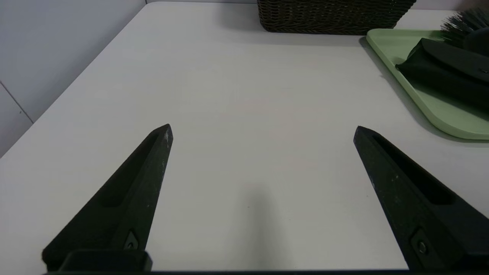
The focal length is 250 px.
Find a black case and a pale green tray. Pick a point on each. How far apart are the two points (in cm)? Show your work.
Black case: at (450, 69), depth ≈ 28.0 cm
Pale green tray: at (460, 120), depth ≈ 26.4 cm
Offset in the image plane ≈ 6.0 cm
Depth offset = 28.0 - 26.4 = 1.6 cm
Straight-line distance = √(offset in the image plane² + depth offset²) = √(6.0² + 1.6²) = 6.2 cm
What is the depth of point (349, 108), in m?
0.28
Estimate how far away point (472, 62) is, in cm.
27.8
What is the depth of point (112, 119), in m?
0.27
